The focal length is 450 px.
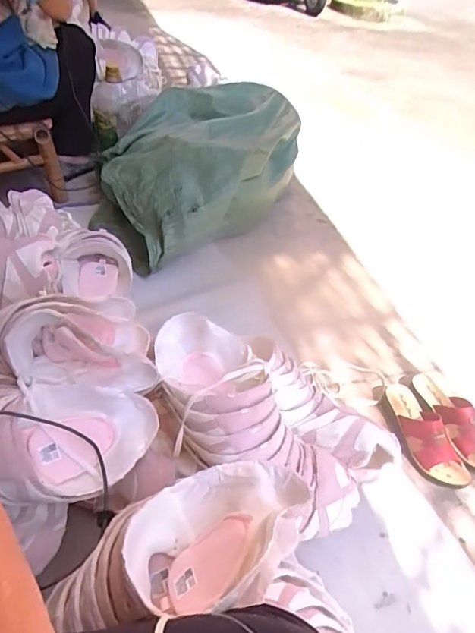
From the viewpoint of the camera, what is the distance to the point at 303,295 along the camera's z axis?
3.764 ft

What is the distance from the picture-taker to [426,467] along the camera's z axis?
0.817m

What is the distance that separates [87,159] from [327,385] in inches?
42.85

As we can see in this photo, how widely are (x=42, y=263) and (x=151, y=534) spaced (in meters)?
0.624

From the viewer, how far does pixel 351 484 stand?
2.222 ft

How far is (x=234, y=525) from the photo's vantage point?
19.03 inches

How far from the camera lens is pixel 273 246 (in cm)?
134.7

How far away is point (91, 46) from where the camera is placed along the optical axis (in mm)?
1370

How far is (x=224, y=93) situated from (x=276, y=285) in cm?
64.7

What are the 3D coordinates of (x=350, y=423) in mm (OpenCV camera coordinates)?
(188, 178, 740)

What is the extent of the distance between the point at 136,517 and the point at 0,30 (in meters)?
1.035

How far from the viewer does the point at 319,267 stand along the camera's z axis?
50.73 inches

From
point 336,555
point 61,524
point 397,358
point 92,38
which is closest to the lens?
point 61,524

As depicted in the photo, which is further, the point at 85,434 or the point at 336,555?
the point at 336,555

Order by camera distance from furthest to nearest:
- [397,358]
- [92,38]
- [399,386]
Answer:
1. [92,38]
2. [397,358]
3. [399,386]

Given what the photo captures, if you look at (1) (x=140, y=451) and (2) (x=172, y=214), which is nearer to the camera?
(1) (x=140, y=451)

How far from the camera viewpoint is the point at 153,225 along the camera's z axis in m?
1.154

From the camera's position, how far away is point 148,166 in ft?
3.660

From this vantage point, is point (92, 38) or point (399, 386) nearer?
point (399, 386)

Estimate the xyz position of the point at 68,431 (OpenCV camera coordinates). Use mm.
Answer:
(-236, 161, 624)

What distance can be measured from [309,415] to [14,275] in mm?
627

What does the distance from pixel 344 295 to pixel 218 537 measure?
2.636 feet

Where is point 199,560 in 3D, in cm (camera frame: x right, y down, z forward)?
(-4.1, 26.1, 47.7)
